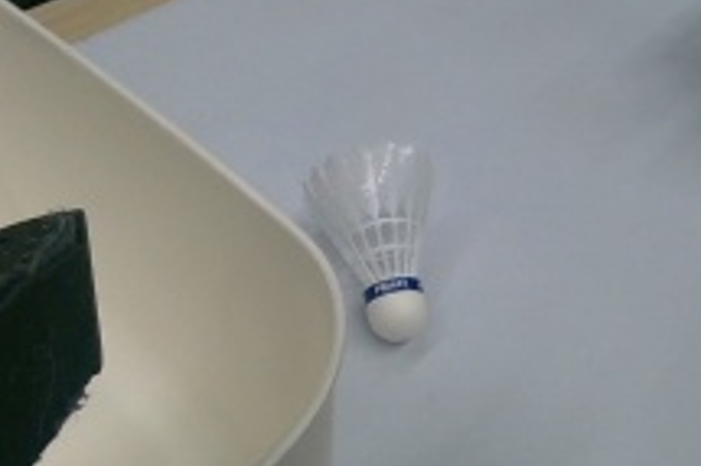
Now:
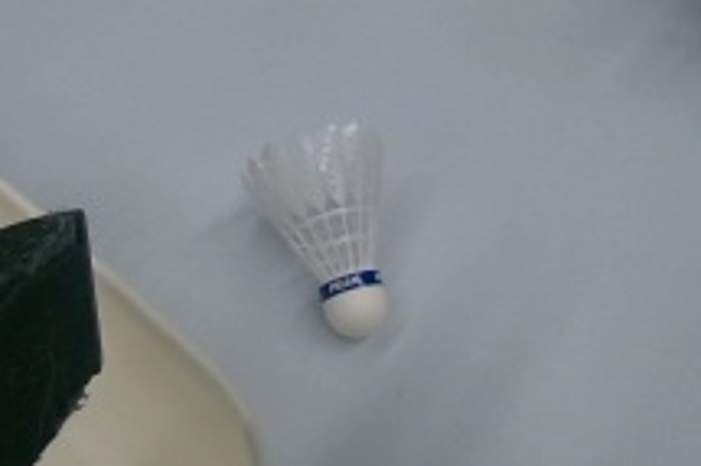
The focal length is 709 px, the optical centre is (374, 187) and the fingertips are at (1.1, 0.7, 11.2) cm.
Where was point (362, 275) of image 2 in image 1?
[406, 280]
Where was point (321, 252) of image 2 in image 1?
[369, 257]
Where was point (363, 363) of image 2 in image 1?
[401, 366]
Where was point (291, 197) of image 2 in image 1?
[348, 204]
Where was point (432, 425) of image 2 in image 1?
[461, 427]
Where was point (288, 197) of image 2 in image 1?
[345, 203]
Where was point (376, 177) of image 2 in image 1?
[425, 198]
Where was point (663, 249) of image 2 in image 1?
[690, 293]
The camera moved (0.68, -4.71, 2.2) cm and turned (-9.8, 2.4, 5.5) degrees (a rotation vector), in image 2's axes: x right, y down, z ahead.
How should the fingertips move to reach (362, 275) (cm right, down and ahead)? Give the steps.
Match in image 1: (406, 280)
Lens distortion: small
Corrected for the turn = (406, 280) rotated by (9.8, -2.4, -5.5) degrees = (379, 156)
Disparity in y = 156 - 275 = -119 px
Pixels from centre = 156 - 187 = -31 px
Depth = (focal length * move down - pixels from centre * move ahead) / disparity = (709 * (-4.71) - (-31) * 2.2) / (-119) = (-3339.39 - (-68.2)) / (-119) = -3271.19 / (-119) = 27.5 cm
Right of the camera = (x - centre x) * depth / focal length = (362 - 374) * 27.5 / 709 = -0.5 cm
Down from the camera = (y - centre y) * depth / focal length = (275 - 187) * 27.5 / 709 = 3.4 cm
From the fingertips = (right, down, depth) - fingertips = (-0.5, 3.4, 27.5) - (1.1, 0.7, 11.2) = (-1.6, 2.7, 16.3) cm
Between the fingers? no
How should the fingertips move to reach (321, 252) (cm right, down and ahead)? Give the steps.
Match in image 1: (369, 257)
Lens distortion: small
Corrected for the turn = (369, 257) rotated by (9.8, -2.4, -5.5) degrees = (340, 137)
Disparity in y = 137 - 252 = -115 px
Pixels from centre = 137 - 187 = -50 px
Depth = (focal length * move down - pixels from centre * move ahead) / disparity = (709 * (-4.71) - (-50) * 2.2) / (-115) = (-3339.39 - (-110)) / (-115) = -3229.39 / (-115) = 28.1 cm
Right of the camera = (x - centre x) * depth / focal length = (321 - 374) * 28.1 / 709 = -2.1 cm
Down from the camera = (y - centre y) * depth / focal length = (252 - 187) * 28.1 / 709 = 2.6 cm
From the fingertips = (right, down, depth) - fingertips = (-2.1, 2.6, 28.1) - (1.1, 0.7, 11.2) = (-3.2, 1.9, 16.9) cm
Between the fingers? no
